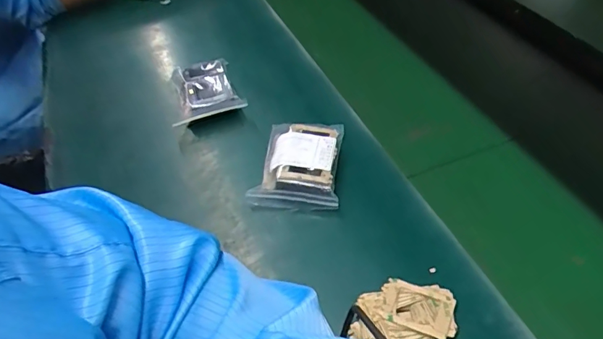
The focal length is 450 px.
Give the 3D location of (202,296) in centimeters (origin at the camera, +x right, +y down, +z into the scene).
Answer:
(-6.4, 8.2, 29.2)

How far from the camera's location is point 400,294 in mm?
371

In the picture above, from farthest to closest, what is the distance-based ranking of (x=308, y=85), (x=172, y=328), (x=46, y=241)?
(x=308, y=85), (x=172, y=328), (x=46, y=241)

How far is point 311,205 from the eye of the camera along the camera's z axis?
44.3cm

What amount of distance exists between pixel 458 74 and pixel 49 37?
0.851 m

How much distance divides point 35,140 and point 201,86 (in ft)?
1.956

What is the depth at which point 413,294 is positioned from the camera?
0.371 metres

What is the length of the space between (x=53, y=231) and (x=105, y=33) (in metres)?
0.628

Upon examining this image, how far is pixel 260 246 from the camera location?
16.85 inches

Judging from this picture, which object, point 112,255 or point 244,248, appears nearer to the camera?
point 112,255

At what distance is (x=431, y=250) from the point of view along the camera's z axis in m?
0.402

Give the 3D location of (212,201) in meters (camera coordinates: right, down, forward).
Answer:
(-0.093, 0.033, 0.470)

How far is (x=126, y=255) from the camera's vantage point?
0.259 metres

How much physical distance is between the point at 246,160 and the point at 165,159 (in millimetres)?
117

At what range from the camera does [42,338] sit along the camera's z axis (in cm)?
19.5

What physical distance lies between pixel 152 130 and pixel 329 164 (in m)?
0.246

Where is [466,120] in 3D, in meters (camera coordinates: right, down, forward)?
(0.403, -0.120, 1.108)

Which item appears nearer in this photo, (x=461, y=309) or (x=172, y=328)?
(x=172, y=328)

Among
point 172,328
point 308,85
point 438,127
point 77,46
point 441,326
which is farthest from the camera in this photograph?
point 438,127

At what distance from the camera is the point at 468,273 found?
1.263 feet

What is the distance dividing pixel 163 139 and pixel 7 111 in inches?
24.50

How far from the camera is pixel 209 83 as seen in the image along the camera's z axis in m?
0.549

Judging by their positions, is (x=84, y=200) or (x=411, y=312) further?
(x=411, y=312)
